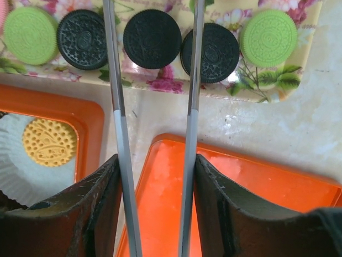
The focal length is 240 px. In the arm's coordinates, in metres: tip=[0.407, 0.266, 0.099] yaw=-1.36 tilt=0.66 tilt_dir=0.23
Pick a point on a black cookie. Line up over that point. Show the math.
Black cookie: pixel (152, 31)
Going straight down, the gripper lands at: (161, 130)
Offset right in the image ~ -0.007 m
Offset up in the image ~ 0.084 m
Image right, in the arm's axes = (cos(yaw), sin(yaw)) = (cos(-1.36), sin(-1.36)) = (0.209, -0.978)
Image up, in the arm's axes = (-sin(yaw), cos(yaw)) = (0.978, 0.209)
Move = offset right * image right + offset up * image up = -0.007 * (0.209, -0.978) + 0.084 * (0.978, 0.209) = (0.081, 0.024) m
Goal = tip + move = (0.407, 0.266) + (0.081, 0.024) = (0.488, 0.290) m
Distance to move = sqrt(0.081**2 + 0.024**2) = 0.084 m
Lined up before the move (within 0.02 m)? 0.084 >= 0.02, so no
